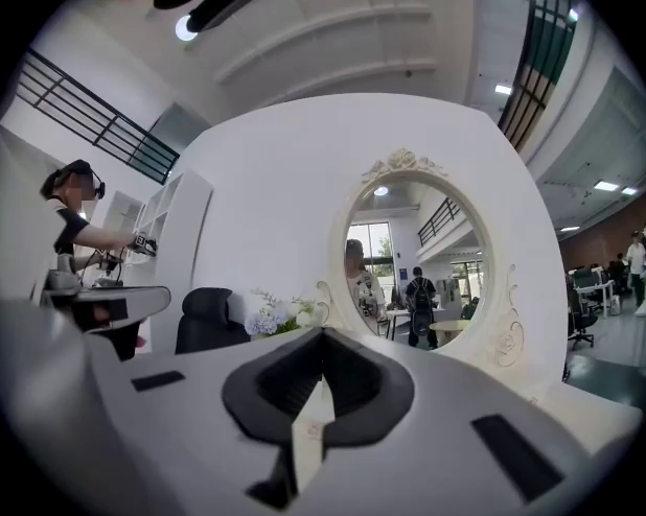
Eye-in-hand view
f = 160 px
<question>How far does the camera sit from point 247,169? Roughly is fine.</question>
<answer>89 cm.</answer>
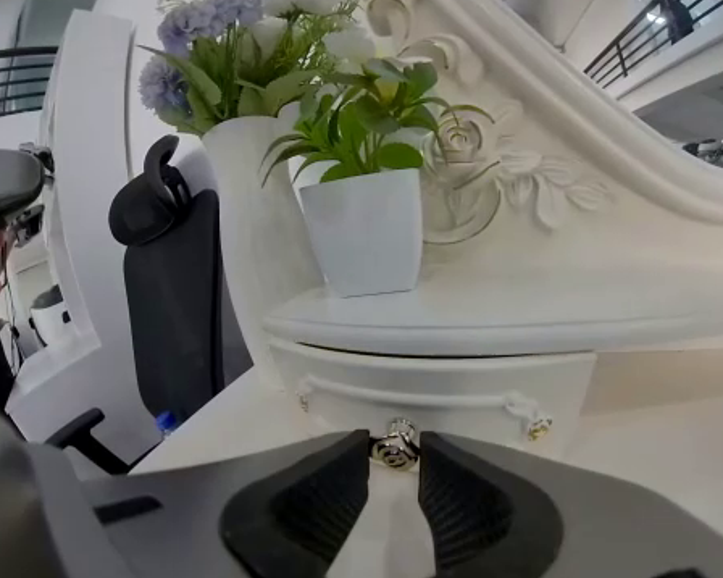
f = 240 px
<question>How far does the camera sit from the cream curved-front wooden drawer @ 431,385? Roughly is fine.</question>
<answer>11 cm.</answer>
